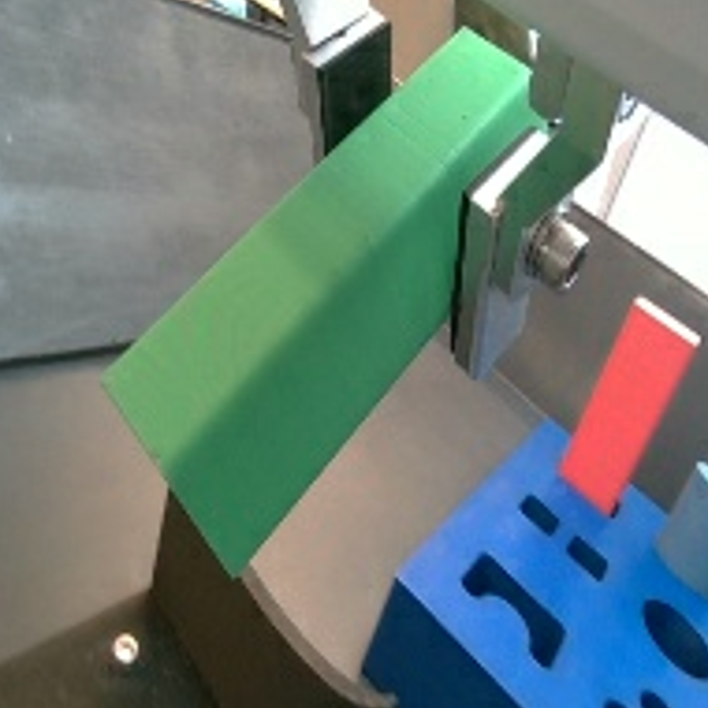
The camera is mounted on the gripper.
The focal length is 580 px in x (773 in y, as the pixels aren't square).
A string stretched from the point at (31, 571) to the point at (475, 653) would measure 0.198 metres.
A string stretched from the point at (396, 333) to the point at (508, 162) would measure 0.034 metres.
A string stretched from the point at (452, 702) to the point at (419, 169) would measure 0.205 metres.
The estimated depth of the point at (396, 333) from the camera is 0.119 metres.
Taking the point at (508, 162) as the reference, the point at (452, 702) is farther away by 0.140 metres.
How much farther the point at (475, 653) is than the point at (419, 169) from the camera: 0.134 metres.
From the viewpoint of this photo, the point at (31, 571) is 0.262 metres away.
